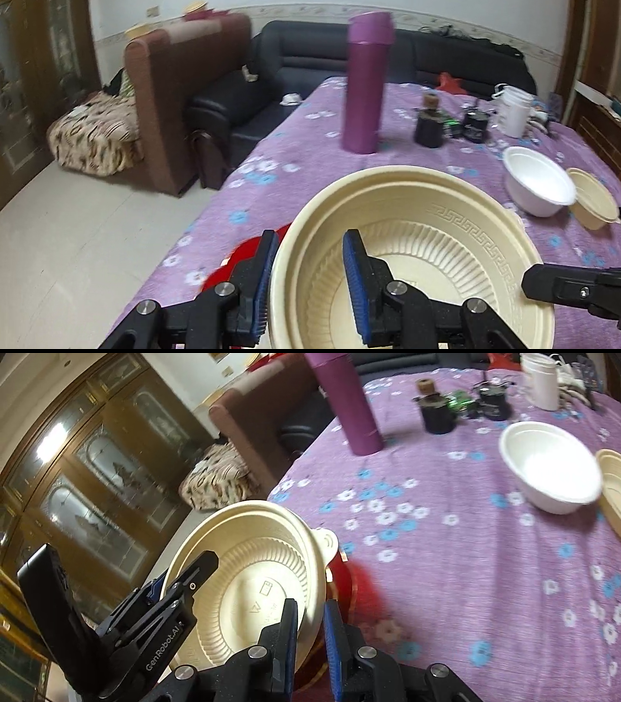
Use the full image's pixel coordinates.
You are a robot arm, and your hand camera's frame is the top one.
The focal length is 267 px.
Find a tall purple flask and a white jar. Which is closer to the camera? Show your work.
Tall purple flask: pixel (366, 92), depth: about 38.4 cm
White jar: pixel (515, 117), depth: about 48.3 cm
Depths: 38.4 < 48.3
Closer to the camera: tall purple flask
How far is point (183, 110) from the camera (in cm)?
128.3
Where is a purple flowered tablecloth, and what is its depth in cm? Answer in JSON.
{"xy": [296, 171], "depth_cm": 37.9}
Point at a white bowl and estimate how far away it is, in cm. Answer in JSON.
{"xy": [539, 186], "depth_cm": 33.9}
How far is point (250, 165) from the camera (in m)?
0.386
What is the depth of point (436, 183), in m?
0.144
